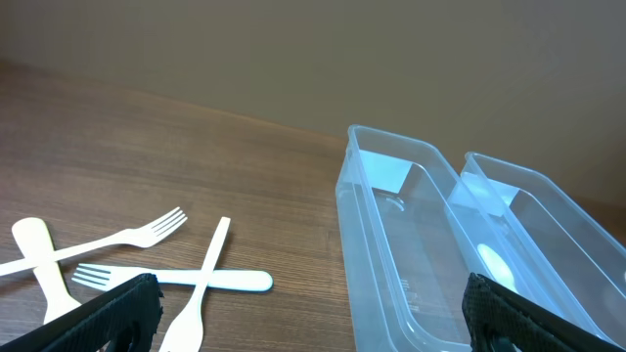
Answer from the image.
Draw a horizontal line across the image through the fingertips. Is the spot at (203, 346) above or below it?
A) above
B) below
B) below
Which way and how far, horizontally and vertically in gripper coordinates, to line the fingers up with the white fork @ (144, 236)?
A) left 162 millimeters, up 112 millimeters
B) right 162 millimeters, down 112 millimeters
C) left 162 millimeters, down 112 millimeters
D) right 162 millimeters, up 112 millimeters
C) left 162 millimeters, down 112 millimeters
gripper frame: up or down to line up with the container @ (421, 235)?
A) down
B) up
A) down
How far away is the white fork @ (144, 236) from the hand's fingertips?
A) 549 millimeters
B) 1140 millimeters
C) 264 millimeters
C) 264 millimeters
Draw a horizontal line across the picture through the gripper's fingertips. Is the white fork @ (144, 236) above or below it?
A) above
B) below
A) above
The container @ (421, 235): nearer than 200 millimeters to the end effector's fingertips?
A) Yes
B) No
B) No
